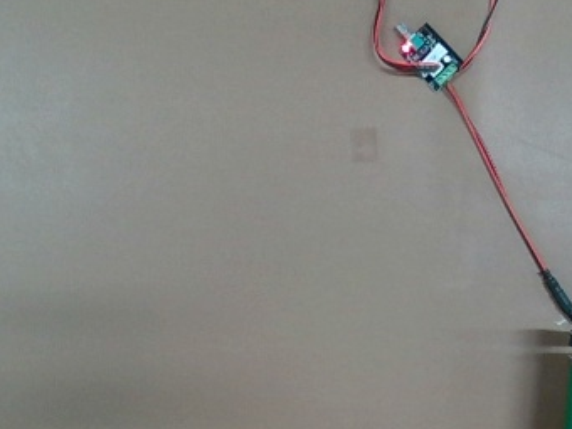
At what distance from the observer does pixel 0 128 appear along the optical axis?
615 millimetres

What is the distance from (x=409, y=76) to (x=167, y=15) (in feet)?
0.72

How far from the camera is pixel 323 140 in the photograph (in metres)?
0.59

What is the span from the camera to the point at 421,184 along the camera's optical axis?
58.8cm

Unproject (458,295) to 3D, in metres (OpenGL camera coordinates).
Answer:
(0.159, -0.074, -0.586)

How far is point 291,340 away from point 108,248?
7.32 inches

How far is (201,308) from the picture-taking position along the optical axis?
0.60 meters

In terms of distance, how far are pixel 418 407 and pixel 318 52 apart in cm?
33.6

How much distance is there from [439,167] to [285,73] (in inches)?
6.34

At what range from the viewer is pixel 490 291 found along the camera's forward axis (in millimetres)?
584

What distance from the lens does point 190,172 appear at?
1.978ft

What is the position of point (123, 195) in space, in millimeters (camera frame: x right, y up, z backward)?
(-144, 15, -607)

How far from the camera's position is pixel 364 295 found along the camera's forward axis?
59.3 cm

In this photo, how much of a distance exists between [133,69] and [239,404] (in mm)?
316

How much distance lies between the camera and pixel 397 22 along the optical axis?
0.59m

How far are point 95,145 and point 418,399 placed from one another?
37.4 centimetres

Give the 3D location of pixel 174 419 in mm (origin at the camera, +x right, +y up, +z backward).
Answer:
(-104, -192, -606)

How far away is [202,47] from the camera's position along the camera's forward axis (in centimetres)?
60.2
